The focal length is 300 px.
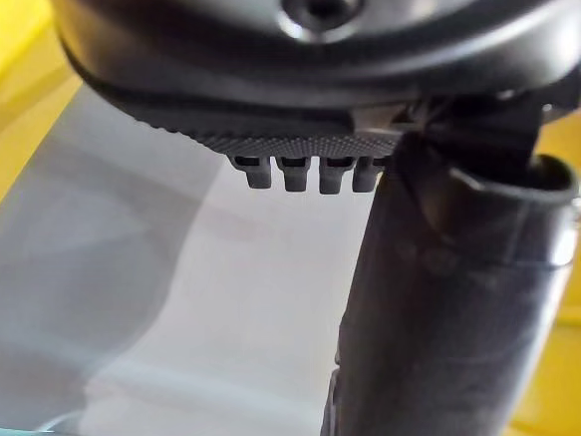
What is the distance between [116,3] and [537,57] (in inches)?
2.34

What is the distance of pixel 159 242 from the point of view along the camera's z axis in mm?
444

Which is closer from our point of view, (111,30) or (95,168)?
(111,30)

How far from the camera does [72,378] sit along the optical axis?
38.4 cm

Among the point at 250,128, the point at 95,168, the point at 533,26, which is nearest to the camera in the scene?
the point at 533,26

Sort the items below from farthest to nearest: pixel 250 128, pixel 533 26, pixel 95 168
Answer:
pixel 95 168 > pixel 250 128 > pixel 533 26

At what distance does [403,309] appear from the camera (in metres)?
0.052

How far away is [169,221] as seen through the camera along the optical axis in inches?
17.83

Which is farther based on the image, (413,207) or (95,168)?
(95,168)

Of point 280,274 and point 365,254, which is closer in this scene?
point 365,254

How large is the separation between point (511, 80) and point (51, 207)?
1.662 ft

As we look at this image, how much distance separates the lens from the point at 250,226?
0.487 metres

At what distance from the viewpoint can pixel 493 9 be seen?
0.037 metres

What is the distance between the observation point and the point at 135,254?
432 mm

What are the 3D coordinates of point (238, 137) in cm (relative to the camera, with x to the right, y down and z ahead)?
(-1.2, -1.8, 6.9)

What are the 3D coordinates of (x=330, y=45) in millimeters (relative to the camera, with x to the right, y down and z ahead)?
(6, -24, 43)

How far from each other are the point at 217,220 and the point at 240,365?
0.224 meters

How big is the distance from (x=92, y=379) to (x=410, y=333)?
1.563ft

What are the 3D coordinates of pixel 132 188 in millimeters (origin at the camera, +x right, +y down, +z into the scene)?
(-227, -42, 445)

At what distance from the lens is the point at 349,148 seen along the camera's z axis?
2.82 inches

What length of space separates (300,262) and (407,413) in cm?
45.1

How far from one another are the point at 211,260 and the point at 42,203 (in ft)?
0.749

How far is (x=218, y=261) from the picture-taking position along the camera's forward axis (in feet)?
1.525
